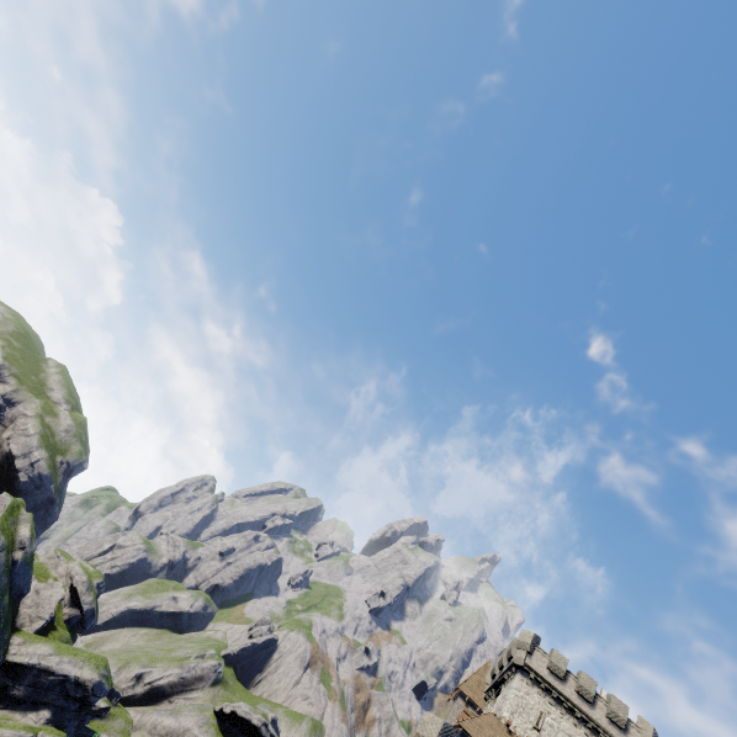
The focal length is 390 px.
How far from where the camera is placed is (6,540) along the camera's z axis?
133ft

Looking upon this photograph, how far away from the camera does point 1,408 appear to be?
61564mm

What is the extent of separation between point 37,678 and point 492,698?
4629cm

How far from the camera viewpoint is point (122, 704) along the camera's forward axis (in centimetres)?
5644

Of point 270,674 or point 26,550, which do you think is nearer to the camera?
point 26,550

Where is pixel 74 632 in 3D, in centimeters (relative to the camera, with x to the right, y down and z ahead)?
(-3778, 3380, 5119)

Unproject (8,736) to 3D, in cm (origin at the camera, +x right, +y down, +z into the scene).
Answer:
(-3406, 3462, 3783)

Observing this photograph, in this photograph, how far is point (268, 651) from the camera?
79806 mm

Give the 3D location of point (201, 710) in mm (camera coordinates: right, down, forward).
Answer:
(-23428, 47712, 56195)

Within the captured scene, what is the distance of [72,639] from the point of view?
164 ft

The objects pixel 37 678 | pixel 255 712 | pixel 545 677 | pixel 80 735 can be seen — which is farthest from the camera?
pixel 255 712

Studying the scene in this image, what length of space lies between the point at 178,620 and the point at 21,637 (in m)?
43.9

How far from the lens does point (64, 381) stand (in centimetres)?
7622

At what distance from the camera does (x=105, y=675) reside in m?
44.7

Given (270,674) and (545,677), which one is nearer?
(545,677)

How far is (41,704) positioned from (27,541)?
52.9 ft

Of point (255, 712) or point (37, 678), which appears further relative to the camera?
point (255, 712)

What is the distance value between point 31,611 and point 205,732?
26.4 meters

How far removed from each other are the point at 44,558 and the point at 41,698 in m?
19.0

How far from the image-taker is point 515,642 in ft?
130

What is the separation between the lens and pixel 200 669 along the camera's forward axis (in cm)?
6475

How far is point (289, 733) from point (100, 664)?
120 ft

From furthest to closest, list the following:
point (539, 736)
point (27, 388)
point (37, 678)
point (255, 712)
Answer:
1. point (27, 388)
2. point (255, 712)
3. point (37, 678)
4. point (539, 736)
